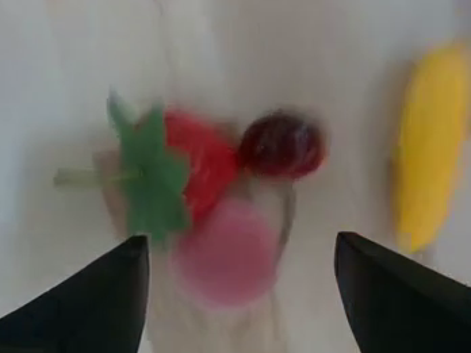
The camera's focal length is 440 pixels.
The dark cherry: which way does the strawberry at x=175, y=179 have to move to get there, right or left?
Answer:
right
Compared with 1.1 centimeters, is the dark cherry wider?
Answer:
yep
